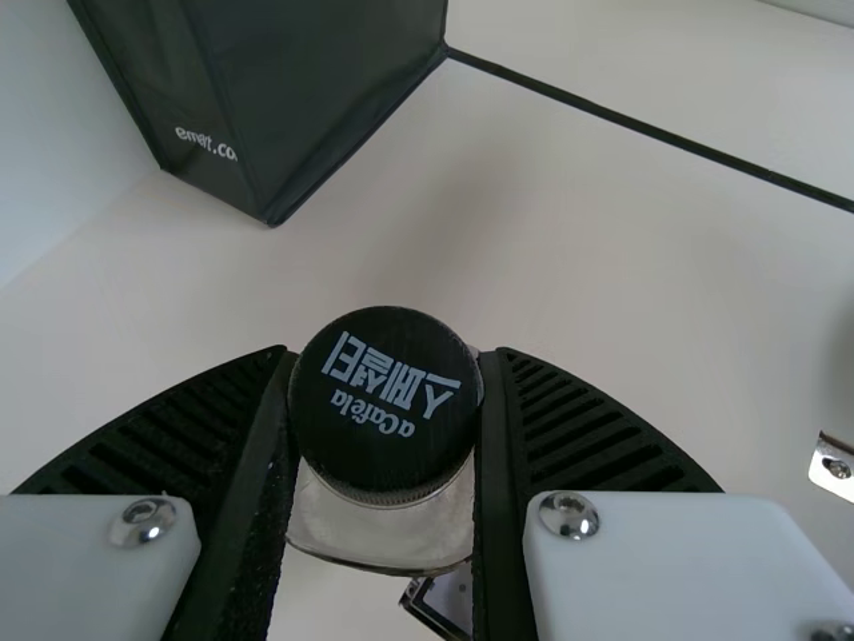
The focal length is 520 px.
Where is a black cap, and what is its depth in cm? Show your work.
Position in the image: (387, 387)
Edges: (384, 307), (384, 504)
Span in the image = 504 - 307 = 197 px
Real span ~ 4.0 cm
Distance = focal length * real span / span in the image = 520 * 4.0 / 197 = 10.6 cm
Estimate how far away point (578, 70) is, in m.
0.542
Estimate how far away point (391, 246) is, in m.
0.421
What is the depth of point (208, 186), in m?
0.434
